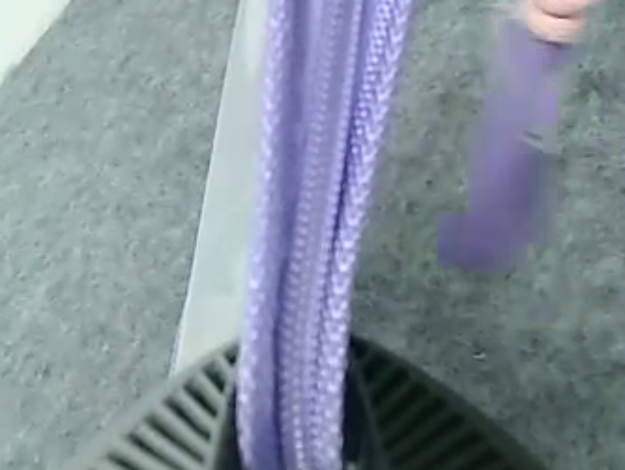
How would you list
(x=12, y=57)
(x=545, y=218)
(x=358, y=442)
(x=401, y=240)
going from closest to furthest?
1. (x=358, y=442)
2. (x=545, y=218)
3. (x=401, y=240)
4. (x=12, y=57)

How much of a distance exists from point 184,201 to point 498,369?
169 millimetres

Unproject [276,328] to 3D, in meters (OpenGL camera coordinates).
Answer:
(-0.005, -0.012, -0.113)

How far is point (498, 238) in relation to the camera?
0.930 ft

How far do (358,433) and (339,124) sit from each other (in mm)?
41

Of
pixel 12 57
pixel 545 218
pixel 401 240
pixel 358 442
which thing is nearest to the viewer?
pixel 358 442

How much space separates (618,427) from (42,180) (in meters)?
0.308

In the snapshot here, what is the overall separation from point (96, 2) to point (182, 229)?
221 millimetres

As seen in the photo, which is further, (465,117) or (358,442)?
(465,117)

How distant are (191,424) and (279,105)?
43 millimetres

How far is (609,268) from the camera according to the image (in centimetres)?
25.9

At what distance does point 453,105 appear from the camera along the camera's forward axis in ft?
1.073

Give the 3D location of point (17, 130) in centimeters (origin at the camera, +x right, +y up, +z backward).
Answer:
(-16.2, 5.8, -47.2)

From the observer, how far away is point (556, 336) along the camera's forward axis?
0.255 metres

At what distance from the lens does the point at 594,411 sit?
9.34 inches

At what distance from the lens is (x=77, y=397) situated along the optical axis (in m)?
0.334

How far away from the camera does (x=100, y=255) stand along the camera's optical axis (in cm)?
37.7

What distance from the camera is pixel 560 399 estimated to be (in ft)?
0.800

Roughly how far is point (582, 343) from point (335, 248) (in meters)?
0.160

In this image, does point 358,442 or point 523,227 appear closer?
point 358,442

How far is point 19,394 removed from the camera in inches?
13.82

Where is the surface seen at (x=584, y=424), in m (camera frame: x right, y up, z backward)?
(0.076, -0.053, -0.237)

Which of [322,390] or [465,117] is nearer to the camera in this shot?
[322,390]
